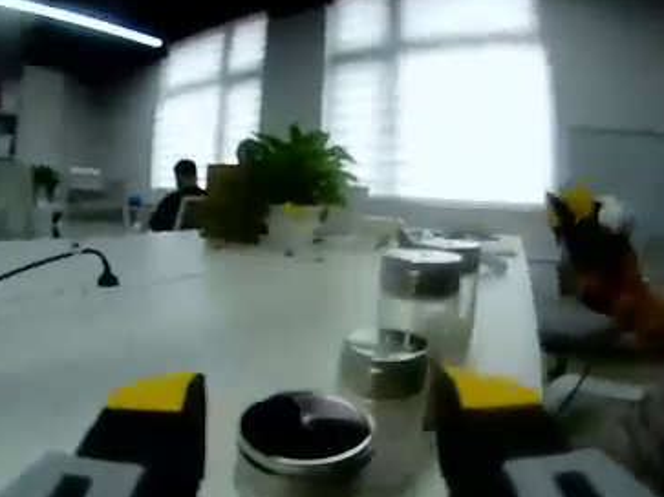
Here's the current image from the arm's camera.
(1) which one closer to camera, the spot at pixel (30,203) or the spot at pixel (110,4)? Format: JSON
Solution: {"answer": "spot at pixel (30,203)"}
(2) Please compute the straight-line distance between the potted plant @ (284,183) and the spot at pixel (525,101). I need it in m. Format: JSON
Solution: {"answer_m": 1.94}
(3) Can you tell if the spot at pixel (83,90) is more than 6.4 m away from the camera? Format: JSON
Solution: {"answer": false}
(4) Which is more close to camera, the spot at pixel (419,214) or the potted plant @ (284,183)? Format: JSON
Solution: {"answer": "potted plant @ (284,183)"}
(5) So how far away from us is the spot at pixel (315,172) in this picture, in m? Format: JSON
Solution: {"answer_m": 1.11}
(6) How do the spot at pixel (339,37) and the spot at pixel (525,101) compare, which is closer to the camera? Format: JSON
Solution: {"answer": "spot at pixel (525,101)"}
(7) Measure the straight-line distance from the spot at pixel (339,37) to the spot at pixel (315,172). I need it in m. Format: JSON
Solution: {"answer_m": 2.26}
